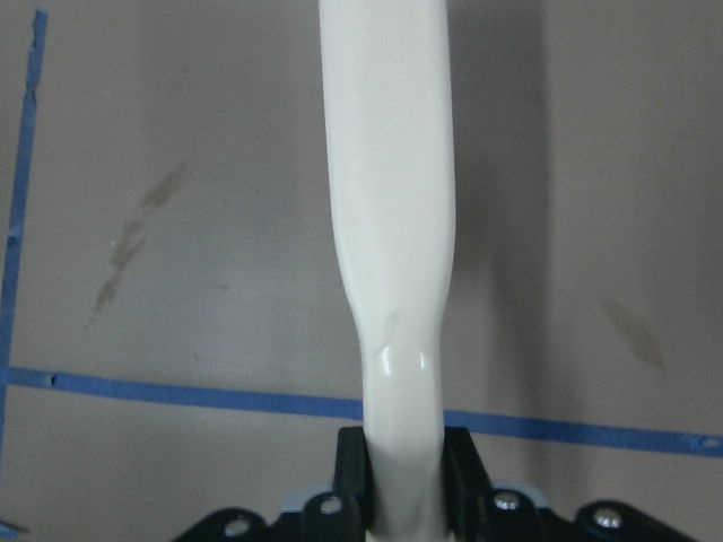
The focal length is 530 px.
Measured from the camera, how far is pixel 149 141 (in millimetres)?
309

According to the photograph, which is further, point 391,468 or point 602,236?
point 602,236

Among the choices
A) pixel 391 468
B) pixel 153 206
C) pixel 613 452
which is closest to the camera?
pixel 391 468

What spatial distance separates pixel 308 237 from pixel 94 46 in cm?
18.2

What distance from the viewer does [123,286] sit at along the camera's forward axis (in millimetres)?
306

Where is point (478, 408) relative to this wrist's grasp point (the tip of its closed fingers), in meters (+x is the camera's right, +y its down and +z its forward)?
(0.047, 0.012, 0.108)

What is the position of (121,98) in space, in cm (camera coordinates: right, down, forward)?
(-14.5, -10.3, 31.4)

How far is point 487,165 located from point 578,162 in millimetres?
46

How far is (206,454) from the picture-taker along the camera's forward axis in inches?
11.44

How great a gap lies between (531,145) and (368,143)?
0.154 m

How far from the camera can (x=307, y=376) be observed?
28.9cm

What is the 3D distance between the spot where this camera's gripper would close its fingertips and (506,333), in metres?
0.127

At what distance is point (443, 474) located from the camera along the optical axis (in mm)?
128

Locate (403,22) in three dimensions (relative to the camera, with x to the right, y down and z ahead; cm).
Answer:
(1.2, -7.2, 15.2)

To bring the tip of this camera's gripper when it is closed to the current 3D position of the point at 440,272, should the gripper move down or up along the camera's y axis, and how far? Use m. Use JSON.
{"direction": "up", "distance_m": 0.057}

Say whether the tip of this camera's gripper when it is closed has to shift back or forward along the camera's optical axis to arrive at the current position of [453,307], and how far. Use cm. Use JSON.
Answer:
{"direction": "forward", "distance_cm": 11.3}

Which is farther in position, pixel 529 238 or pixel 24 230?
pixel 24 230

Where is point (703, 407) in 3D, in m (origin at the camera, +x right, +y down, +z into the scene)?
(0.165, 0.066, 0.255)

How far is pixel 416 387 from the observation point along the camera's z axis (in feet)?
0.472

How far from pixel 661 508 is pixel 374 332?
0.203 m

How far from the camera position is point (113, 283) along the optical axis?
30.7cm

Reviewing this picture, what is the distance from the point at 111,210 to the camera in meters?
0.311

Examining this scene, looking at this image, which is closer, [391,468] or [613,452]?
[391,468]

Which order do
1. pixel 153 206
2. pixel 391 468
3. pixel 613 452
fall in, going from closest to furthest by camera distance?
pixel 391 468
pixel 613 452
pixel 153 206

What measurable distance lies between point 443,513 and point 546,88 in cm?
23.6

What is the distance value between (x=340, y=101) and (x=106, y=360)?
231 millimetres

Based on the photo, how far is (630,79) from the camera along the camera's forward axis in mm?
270
